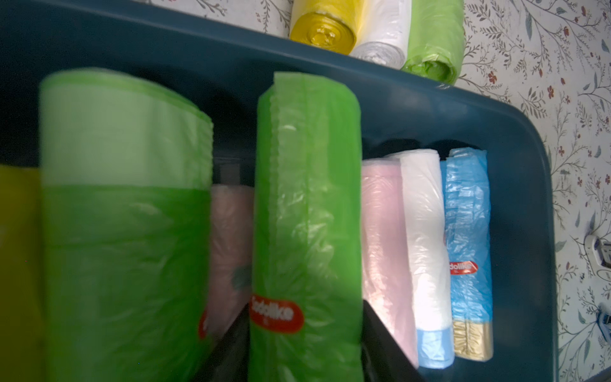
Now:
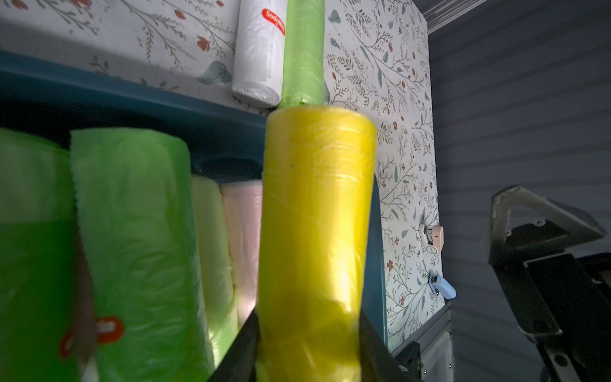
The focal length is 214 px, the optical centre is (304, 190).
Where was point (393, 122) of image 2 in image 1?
[548, 87]
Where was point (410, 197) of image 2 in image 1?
[572, 194]
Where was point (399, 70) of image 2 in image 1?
[560, 11]
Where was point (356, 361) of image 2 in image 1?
moved
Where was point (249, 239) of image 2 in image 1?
[370, 231]
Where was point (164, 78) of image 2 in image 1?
hidden
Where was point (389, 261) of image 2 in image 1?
hidden
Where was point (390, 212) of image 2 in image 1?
hidden
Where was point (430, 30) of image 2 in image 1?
out of view
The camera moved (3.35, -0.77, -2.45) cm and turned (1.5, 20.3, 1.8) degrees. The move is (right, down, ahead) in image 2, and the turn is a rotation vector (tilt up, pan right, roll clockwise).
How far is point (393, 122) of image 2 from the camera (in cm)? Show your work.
Match in image 1: (548, 87)
Lens distortion: small, but non-square pixels can throw off triangulation
Depth by eye ~ 41.9 cm
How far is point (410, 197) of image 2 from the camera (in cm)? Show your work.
Match in image 1: (572, 194)
Lens distortion: small
Without the rotation = (572, 194) rotated by (-1.5, -20.3, -1.8) degrees = (433, 193)
Parallax in x = 433 - 410 = 23 px
Pixels from centre = 433 - 304 = 129 px
Depth = (focal length * move right - pixels from centre * move ahead) / parallax = (214 * 3.35 - 129 * (-2.45)) / 23 = (716.9 - (-316.05)) / 23 = 1032.95 / 23 = 44.9 cm
